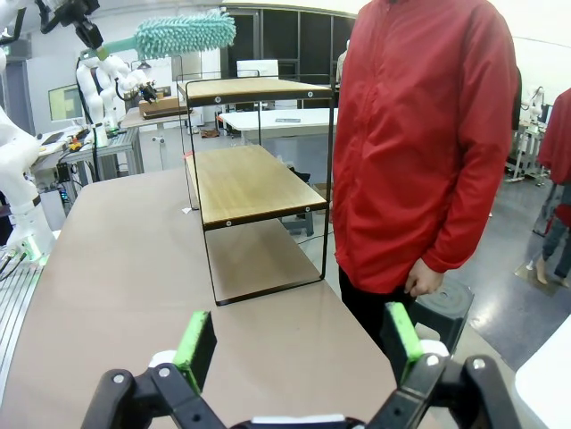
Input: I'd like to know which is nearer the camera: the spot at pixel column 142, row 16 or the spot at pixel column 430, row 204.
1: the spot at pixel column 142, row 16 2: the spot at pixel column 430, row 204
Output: 2
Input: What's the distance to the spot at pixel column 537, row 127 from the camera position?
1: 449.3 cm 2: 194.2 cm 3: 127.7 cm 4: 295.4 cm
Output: 4
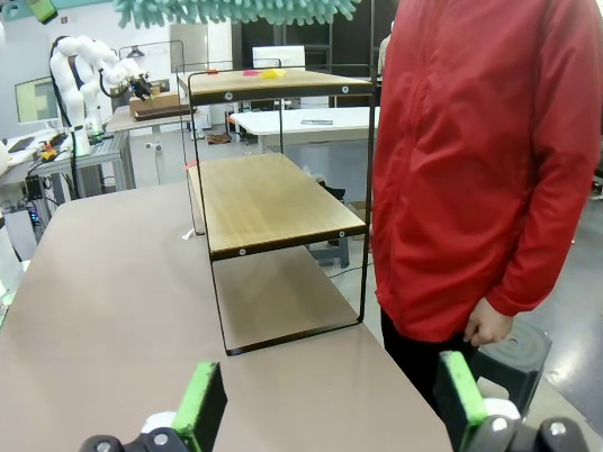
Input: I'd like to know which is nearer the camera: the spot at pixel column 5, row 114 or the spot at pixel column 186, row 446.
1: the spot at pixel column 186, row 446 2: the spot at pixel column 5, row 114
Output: 1
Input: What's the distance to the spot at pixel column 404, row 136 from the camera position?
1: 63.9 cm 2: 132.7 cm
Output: 1
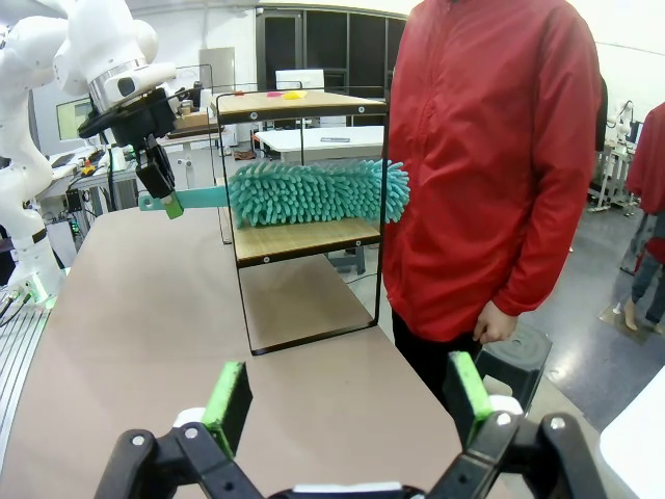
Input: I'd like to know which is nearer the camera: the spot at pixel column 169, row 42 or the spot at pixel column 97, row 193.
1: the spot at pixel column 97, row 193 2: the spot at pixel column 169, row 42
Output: 1
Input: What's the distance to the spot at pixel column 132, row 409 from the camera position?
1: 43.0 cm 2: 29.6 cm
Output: 1
